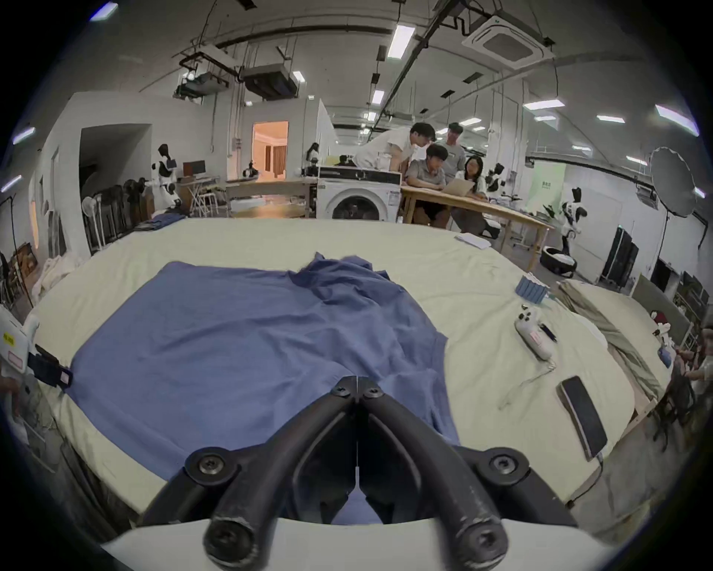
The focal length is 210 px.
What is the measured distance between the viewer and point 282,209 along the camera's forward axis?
189.2 cm

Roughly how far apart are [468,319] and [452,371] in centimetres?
14.8

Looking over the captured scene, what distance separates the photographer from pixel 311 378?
0.243 metres

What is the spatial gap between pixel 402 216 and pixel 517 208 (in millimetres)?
3847

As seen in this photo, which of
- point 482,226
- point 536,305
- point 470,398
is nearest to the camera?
point 470,398

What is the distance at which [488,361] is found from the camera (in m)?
0.284

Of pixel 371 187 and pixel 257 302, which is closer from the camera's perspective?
pixel 257 302

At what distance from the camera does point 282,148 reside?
17.115ft

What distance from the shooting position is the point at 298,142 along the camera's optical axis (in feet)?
16.403

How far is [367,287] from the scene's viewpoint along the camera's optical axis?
1.237 feet

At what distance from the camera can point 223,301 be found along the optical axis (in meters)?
0.351

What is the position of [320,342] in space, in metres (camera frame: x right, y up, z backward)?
(-0.052, -0.082, -0.295)

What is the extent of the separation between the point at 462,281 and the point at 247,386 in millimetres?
531

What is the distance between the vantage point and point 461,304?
42.2 centimetres

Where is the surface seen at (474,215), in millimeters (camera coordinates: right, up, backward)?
(1303, 774, -2030)

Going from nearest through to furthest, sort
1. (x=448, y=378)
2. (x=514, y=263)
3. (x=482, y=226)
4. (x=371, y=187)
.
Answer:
(x=448, y=378) < (x=371, y=187) < (x=482, y=226) < (x=514, y=263)

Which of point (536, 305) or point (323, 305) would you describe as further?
point (536, 305)

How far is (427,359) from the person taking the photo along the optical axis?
10.75 inches

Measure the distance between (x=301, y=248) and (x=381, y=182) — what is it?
3.293 feet

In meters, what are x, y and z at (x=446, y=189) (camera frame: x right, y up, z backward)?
(0.837, 0.887, -1.715)

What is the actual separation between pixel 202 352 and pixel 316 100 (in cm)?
682.0

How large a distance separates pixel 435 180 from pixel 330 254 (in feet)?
6.726
